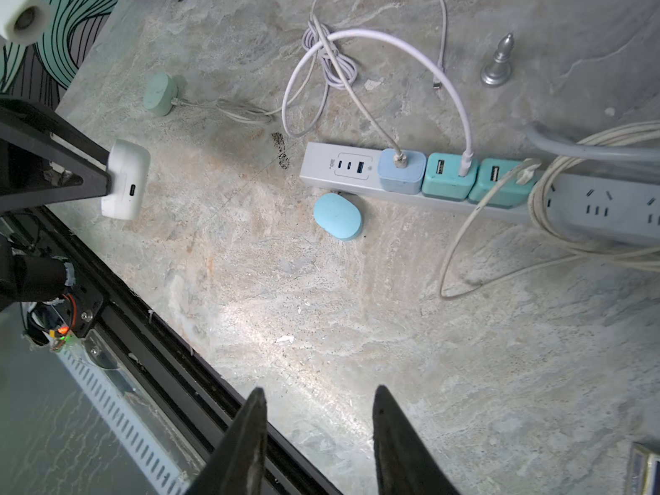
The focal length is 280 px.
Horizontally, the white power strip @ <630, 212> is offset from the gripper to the right.
